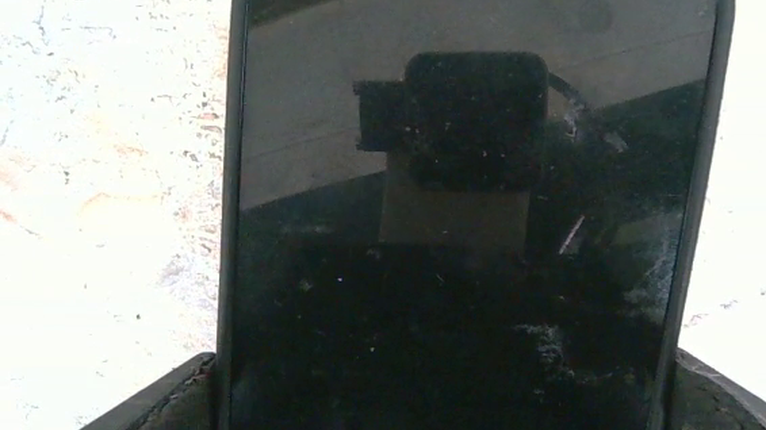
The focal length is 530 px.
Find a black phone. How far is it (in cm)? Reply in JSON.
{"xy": [474, 208], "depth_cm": 8.6}
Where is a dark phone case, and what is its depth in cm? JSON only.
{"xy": [232, 141], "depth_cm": 8.5}
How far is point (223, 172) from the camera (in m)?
0.09
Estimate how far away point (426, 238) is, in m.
0.09
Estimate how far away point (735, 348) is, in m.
0.09
